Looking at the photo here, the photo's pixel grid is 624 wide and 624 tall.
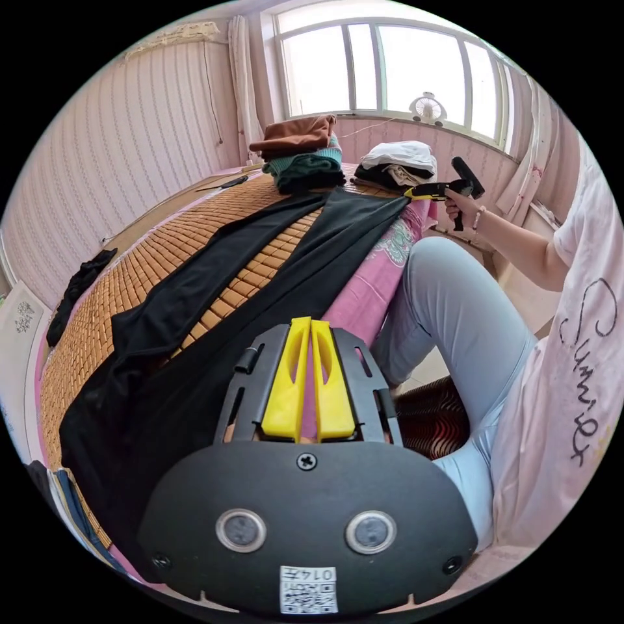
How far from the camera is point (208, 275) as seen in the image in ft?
1.287

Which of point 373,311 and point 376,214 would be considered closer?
point 373,311

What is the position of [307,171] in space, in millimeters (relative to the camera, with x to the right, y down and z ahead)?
(-25, -615, 622)

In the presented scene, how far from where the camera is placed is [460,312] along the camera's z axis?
34.3 cm

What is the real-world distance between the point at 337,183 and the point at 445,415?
987mm

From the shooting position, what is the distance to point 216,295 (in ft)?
1.146

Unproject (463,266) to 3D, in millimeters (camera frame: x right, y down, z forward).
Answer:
(362, -124, 342)

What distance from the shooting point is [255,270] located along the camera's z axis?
1.286ft

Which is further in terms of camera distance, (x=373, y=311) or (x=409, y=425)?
(x=409, y=425)

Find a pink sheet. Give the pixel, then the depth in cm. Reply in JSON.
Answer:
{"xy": [377, 279], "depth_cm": 36.3}

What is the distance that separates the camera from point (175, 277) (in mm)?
409

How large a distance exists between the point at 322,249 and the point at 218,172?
8.568 ft

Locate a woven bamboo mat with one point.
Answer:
[130, 273]

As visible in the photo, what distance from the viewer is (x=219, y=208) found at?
2.400 feet

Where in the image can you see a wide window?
[390,65]

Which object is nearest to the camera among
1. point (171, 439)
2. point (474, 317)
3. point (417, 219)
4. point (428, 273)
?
point (171, 439)

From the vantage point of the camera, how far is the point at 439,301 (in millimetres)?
385

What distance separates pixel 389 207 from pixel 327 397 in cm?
59.3

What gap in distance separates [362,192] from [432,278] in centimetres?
52.1

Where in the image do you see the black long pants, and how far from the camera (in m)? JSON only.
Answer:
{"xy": [175, 296], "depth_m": 0.360}

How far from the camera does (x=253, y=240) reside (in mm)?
464
